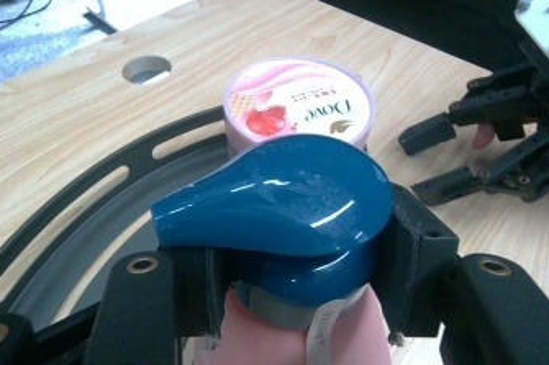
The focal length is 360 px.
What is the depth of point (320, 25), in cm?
42.9
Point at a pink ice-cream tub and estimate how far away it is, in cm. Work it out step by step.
Location: (299, 100)
Edges: (223, 109), (372, 99)
Span in the image = sqrt((372 - 223)^2 + (109 - 99)^2) = 149 px
Real span: about 9.6 cm
Depth = focal length * real span / span in the image = 360 * 9.6 / 149 = 23.2 cm
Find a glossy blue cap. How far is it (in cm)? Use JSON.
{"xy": [277, 208], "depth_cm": 7.6}
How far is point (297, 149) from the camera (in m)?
0.085
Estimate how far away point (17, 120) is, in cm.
31.5
